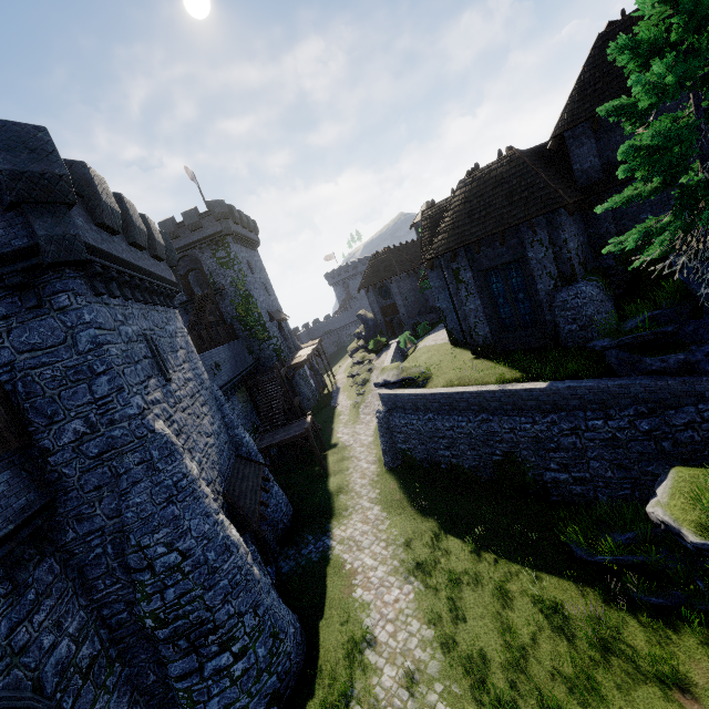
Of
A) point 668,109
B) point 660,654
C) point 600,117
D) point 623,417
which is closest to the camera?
point 660,654

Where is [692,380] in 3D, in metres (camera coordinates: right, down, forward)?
(9.63, 0.74, 10.09)

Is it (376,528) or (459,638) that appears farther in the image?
(376,528)

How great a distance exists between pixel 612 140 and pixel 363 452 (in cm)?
2092

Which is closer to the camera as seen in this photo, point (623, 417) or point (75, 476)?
point (75, 476)

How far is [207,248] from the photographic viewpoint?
35219 mm

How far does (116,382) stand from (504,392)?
527 inches

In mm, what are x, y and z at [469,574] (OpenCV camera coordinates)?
(4013, 7696, 12406)

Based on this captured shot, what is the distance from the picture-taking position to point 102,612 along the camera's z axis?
9945 millimetres

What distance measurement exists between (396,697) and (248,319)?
104 feet

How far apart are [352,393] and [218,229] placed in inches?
820

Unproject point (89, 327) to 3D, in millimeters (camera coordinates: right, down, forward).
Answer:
(-7028, -719, 9391)

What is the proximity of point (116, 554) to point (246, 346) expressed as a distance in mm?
25698

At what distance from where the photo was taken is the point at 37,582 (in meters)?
8.55

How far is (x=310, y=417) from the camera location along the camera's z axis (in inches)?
1003

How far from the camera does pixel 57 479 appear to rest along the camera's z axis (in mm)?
9438

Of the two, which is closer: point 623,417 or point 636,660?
point 636,660

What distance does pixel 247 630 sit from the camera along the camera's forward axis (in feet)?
34.2

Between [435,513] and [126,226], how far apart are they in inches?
676

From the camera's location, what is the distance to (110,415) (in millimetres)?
9602

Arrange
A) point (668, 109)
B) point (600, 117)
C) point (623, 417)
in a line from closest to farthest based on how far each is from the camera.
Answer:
1. point (623, 417)
2. point (668, 109)
3. point (600, 117)

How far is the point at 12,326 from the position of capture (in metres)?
8.95

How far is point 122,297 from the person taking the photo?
11891 millimetres
